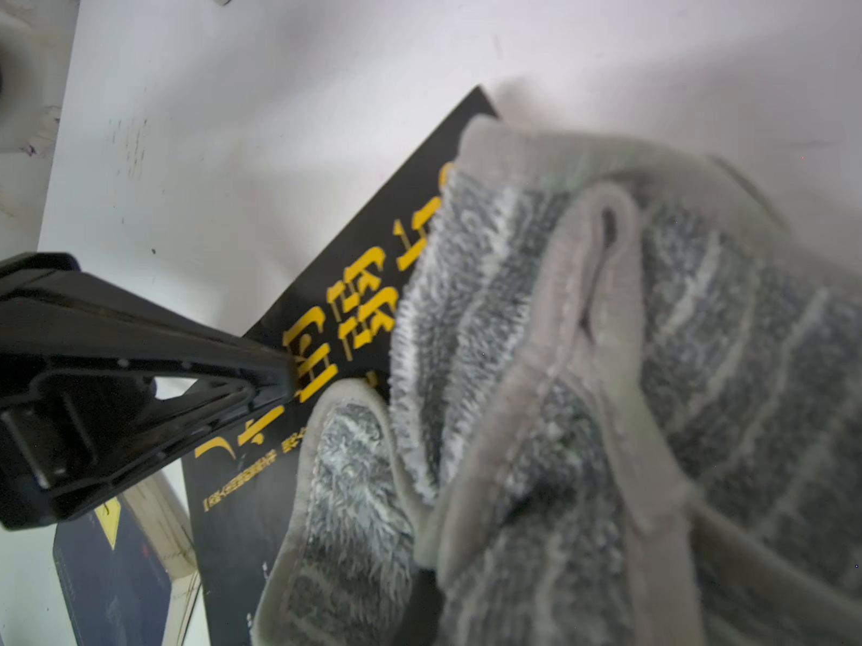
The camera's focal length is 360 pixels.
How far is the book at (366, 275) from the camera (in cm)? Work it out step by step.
True span ≈ 21.8 cm
Edge pixels: (201, 571), (467, 96)
Apparent span = sqrt((467 - 201)^2 + (571 - 96)^2) = 544 px
Depth = focal length * true span / apparent span = 360 * 21.8 / 544 = 14.4 cm
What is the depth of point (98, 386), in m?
0.118
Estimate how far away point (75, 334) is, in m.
0.105
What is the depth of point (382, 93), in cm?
14.0
